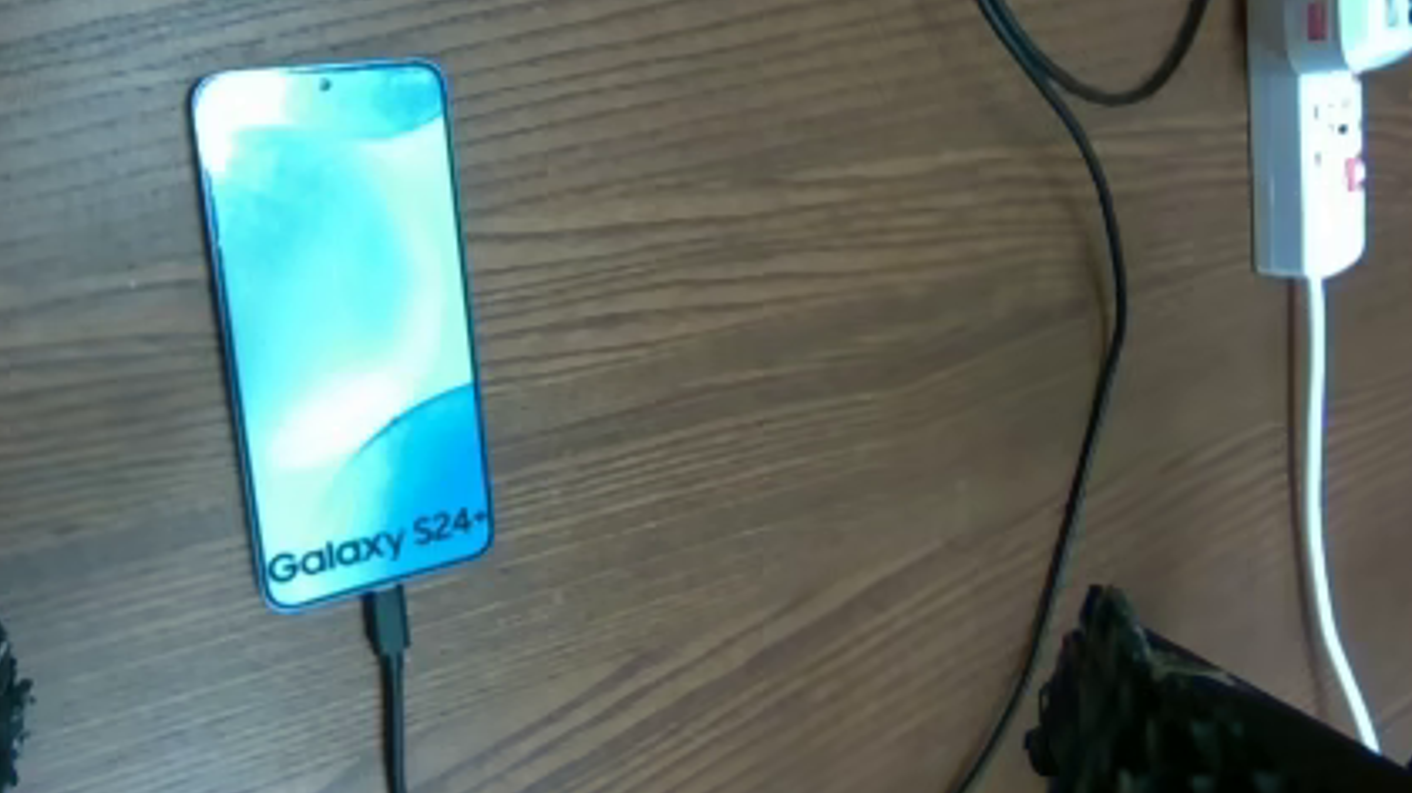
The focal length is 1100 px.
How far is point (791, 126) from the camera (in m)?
0.406
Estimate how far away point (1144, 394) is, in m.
0.519
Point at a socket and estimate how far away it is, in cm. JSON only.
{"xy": [1306, 166], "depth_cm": 52.5}
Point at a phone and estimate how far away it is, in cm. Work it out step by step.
Position in the image: (327, 173)
Edges: (312, 67), (386, 582)
Size in the image = sqrt((386 - 312)^2 + (582 - 67)^2) = 520 px
Actual size ≈ 15.7 cm
Depth = focal length * actual size / size in the image = 1100 * 15.7 / 520 = 33.2 cm
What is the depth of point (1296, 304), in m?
0.572
